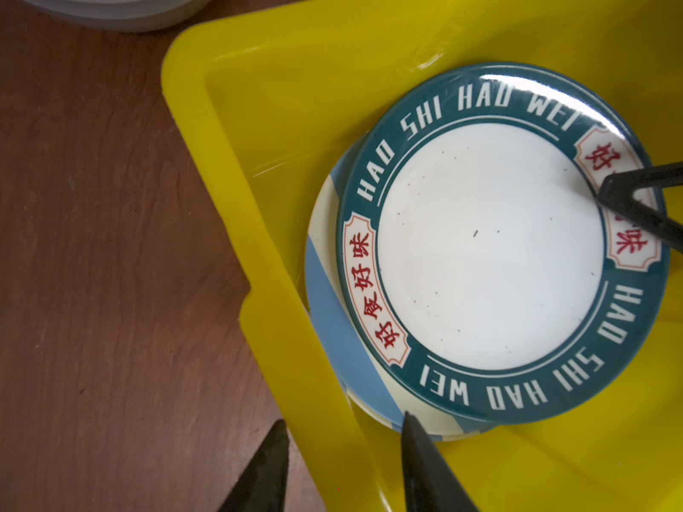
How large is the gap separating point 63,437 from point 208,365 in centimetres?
7.8

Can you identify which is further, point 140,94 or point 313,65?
point 140,94

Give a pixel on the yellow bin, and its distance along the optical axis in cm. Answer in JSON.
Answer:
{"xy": [255, 221], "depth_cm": 9.3}

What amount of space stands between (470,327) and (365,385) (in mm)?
75

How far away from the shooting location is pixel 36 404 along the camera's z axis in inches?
6.07

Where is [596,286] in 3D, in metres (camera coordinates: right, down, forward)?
(0.164, 0.018, 0.180)

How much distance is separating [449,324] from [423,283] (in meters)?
0.029

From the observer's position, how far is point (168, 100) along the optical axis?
9.2 centimetres

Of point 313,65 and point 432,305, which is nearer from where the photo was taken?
point 313,65

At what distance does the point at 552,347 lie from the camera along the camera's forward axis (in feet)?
0.578

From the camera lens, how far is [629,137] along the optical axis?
17.2 cm

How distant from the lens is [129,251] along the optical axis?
17.1 centimetres

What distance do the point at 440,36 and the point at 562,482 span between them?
0.732 feet

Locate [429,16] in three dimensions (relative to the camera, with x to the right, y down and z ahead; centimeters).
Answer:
(4.0, -10.1, 13.2)

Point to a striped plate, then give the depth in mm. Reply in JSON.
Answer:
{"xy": [335, 318], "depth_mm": 168}

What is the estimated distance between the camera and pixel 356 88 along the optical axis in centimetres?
15.2

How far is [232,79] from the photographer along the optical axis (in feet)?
0.348

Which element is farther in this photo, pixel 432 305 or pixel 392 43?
pixel 432 305

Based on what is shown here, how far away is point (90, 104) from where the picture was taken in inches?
6.86
